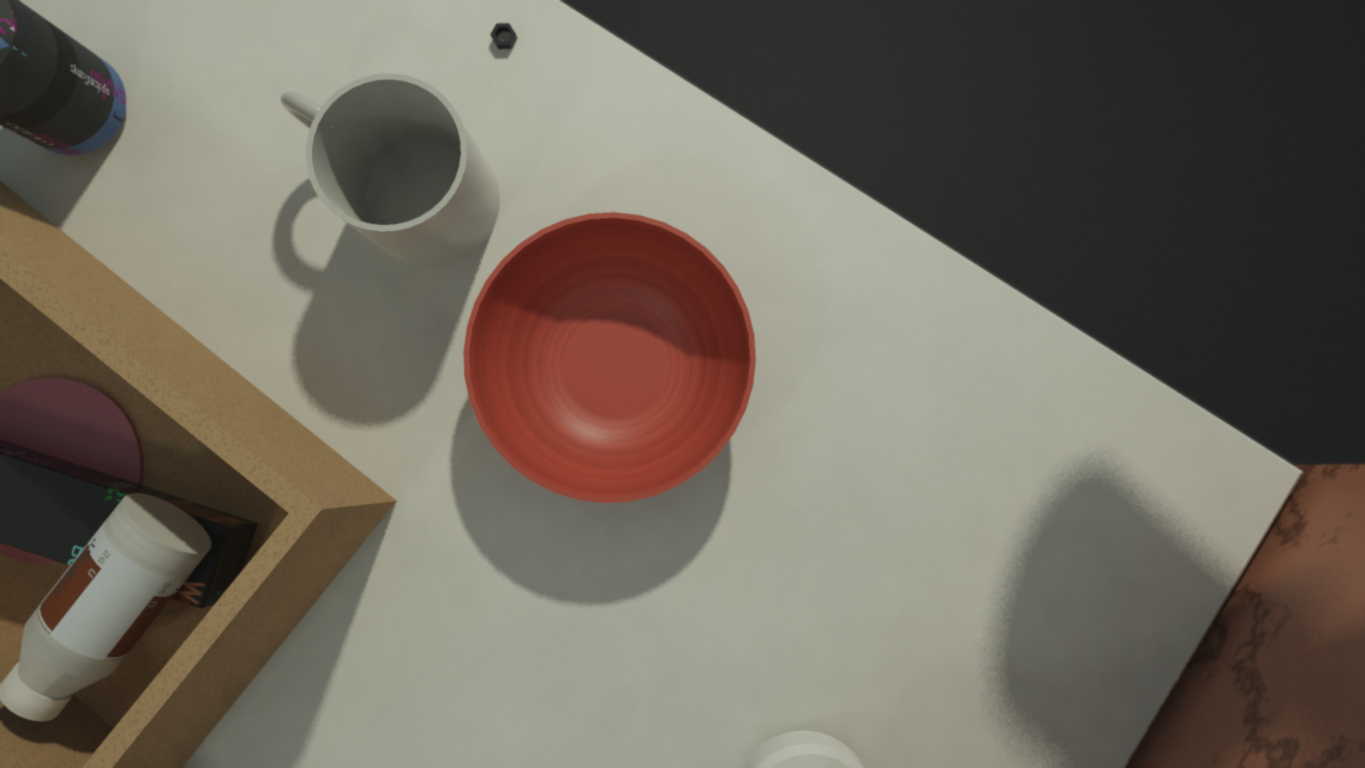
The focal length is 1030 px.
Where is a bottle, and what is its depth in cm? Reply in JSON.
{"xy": [103, 603], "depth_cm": 48.3}
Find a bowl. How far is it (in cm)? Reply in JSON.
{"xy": [609, 357], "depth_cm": 57.6}
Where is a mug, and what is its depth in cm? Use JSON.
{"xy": [400, 168], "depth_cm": 58.5}
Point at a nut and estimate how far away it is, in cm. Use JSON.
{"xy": [500, 29], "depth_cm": 59.2}
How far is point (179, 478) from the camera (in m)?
0.572
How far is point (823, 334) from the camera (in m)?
0.581
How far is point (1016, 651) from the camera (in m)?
0.567
